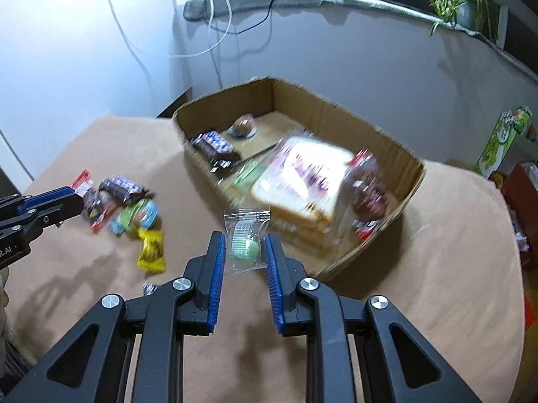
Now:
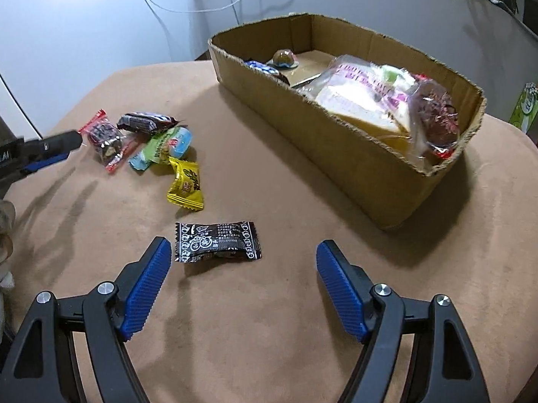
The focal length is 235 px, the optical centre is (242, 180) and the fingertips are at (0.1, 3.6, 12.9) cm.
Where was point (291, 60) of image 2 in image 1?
[249, 129]
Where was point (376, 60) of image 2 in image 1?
[324, 132]
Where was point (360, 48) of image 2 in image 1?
[314, 115]
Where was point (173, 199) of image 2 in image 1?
[142, 265]
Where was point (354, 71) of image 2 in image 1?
[292, 156]
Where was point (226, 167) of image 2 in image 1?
[183, 237]
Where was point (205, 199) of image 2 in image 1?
[166, 263]
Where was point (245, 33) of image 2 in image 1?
[207, 103]
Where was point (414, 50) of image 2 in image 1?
[361, 122]
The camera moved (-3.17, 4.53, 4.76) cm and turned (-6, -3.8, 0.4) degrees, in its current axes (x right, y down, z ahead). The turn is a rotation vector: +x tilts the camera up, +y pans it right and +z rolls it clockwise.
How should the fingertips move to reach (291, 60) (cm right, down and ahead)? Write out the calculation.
In image 1: (249, 129)
Lens distortion: too large to triangulate
Estimated depth: about 25.8 cm
Right of the camera: about 6.1 cm
Down from the camera: about -14.7 cm
Offset = (right, down, depth) - fingertips = (6.1, -14.7, 25.8) - (0.1, 3.6, 12.9) = (6.0, -18.3, 12.9) cm
Between the fingers? no
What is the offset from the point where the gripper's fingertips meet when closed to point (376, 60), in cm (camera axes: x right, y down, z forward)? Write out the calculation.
In image 1: (324, 132)
Lens distortion: too large to triangulate
Estimated depth: about 21.8 cm
Right of the camera: about 16.0 cm
Down from the camera: about -14.3 cm
Offset = (right, down, depth) - fingertips = (16.0, -14.3, 21.8) - (0.1, 3.6, 12.9) = (15.9, -17.9, 8.9) cm
Between the fingers? no
